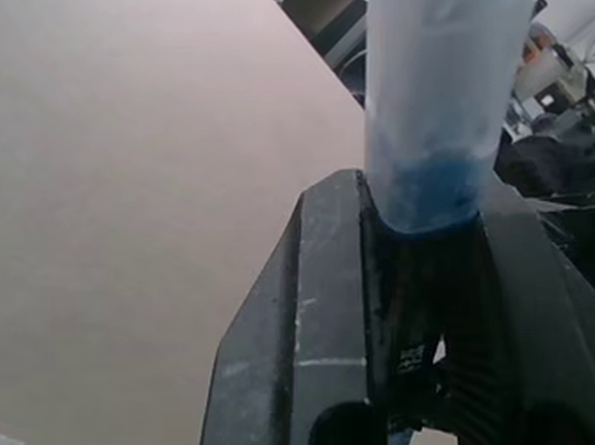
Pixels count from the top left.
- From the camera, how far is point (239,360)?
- 0.067 m
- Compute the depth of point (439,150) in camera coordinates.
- 0.071 m
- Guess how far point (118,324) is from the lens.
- 0.255 m
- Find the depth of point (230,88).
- 0.440 m
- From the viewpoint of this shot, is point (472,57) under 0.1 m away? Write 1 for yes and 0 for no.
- 1
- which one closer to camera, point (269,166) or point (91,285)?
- Point (91,285)
